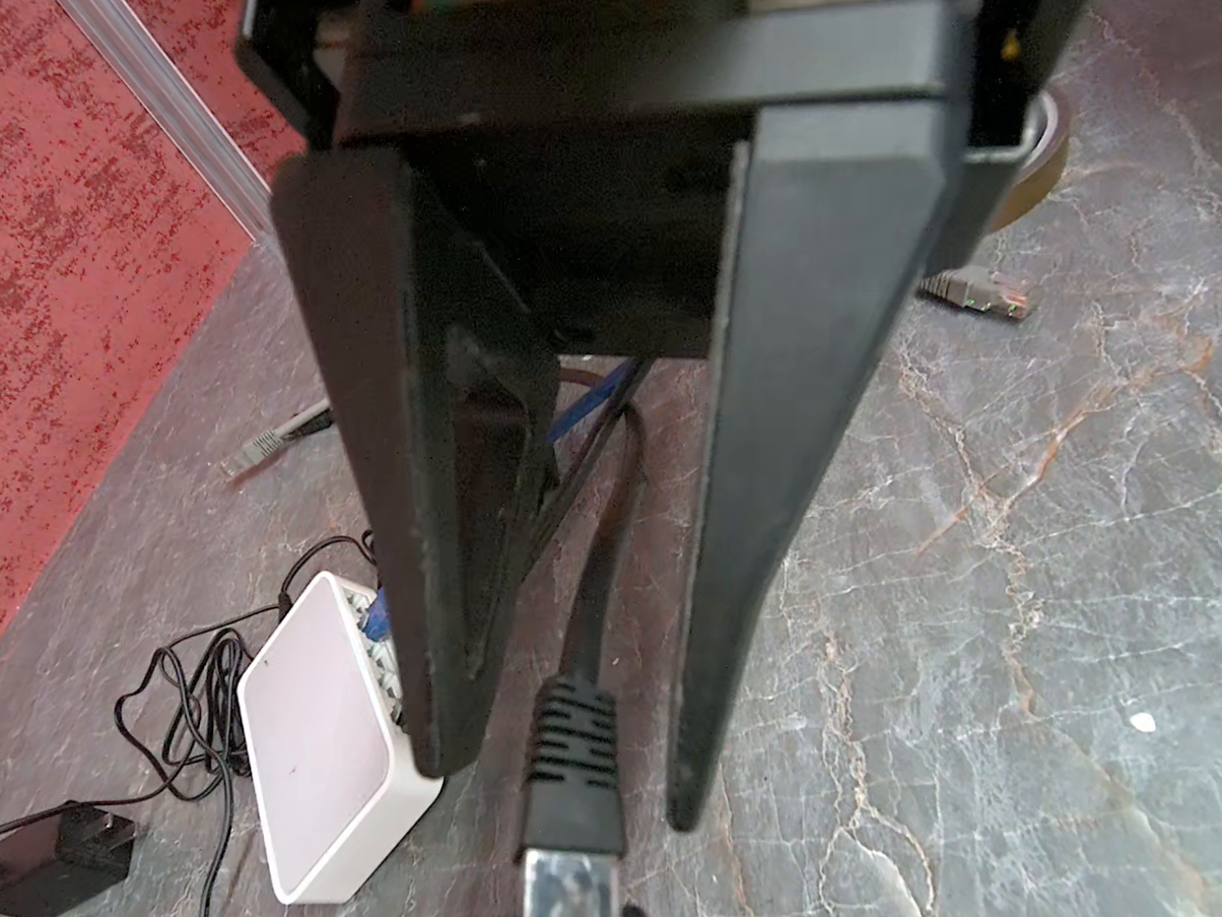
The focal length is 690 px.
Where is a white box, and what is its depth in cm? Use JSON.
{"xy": [322, 759], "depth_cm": 25.0}
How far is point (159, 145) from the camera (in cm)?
64.9
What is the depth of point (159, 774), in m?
0.318
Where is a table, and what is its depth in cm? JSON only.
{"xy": [1073, 695], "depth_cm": 18.1}
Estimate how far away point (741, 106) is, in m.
0.075
